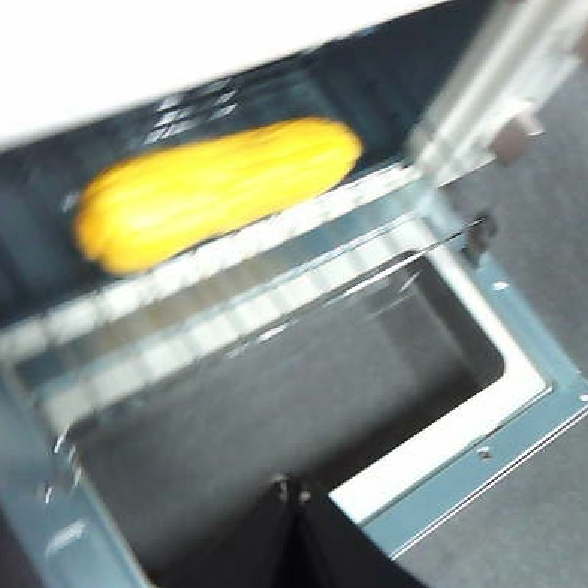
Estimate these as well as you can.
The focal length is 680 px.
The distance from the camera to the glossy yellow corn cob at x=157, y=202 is 26.0 centimetres.
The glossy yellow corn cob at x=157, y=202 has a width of 3.8 centimetres.
